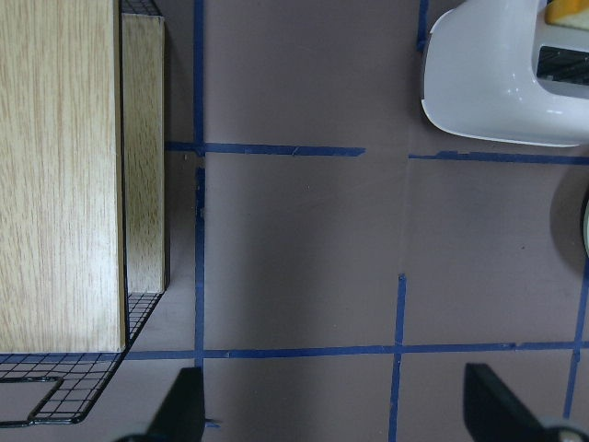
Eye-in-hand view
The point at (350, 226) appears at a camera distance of 49.8 centimeters.
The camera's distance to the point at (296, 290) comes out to 50.2 centimeters.
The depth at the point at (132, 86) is 43.8 centimeters.
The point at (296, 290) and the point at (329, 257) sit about 5.5 centimeters from each other.
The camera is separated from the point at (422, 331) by 52.9 centimeters.
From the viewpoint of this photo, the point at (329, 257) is 50.1 centimeters away.
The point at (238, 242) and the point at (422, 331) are 25.4 centimeters apart.
